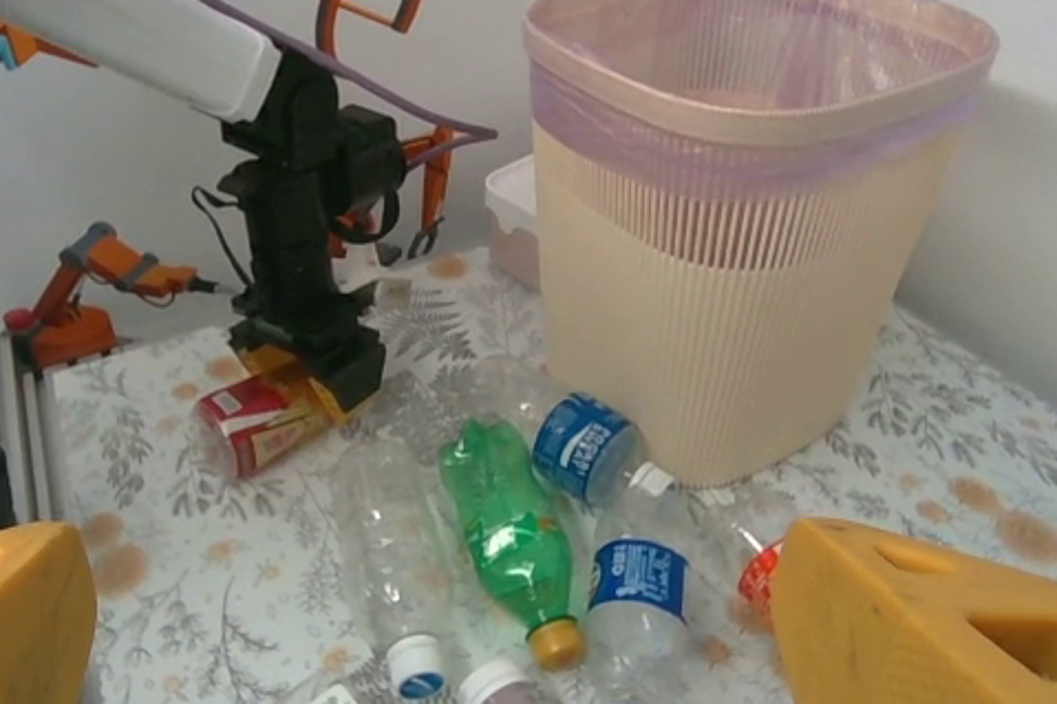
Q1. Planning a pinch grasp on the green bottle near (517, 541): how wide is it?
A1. The green bottle near (517, 541): about 5.5 centimetres.

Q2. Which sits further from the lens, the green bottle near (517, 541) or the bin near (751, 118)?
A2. Looks like the green bottle.

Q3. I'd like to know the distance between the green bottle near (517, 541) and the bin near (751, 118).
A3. About 28.0 centimetres.

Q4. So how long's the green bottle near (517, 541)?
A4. Estimated 16.5 centimetres.

